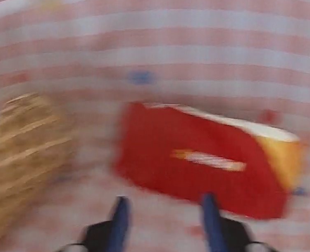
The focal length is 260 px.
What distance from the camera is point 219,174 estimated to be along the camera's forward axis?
0.672 feet

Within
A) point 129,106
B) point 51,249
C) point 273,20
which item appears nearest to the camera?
point 51,249

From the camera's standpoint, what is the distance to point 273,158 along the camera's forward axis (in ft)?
0.640

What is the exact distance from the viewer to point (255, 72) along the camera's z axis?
21.1 cm

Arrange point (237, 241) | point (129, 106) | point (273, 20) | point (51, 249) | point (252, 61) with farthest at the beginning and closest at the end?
point (129, 106), point (252, 61), point (273, 20), point (51, 249), point (237, 241)

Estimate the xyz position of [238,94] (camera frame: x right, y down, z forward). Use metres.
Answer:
(0.077, -0.030, 0.226)

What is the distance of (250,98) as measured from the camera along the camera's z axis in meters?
0.226

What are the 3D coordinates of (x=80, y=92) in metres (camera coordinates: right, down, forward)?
(-0.079, -0.036, 0.262)

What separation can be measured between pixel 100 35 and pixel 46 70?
7.4 cm

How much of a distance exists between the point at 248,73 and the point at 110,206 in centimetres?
16.5

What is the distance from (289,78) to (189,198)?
13.9 cm

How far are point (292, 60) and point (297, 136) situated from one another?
0.080 m

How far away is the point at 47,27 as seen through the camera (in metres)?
0.212

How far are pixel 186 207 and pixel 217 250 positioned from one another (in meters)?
0.129

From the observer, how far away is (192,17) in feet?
0.642

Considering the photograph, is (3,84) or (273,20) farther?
(3,84)

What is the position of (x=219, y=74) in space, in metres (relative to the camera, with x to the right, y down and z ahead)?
(0.057, -0.046, 0.219)

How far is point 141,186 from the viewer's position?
21.8cm

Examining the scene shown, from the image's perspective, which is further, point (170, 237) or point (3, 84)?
point (3, 84)

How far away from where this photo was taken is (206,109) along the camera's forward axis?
241 mm

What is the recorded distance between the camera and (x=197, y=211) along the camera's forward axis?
0.199m
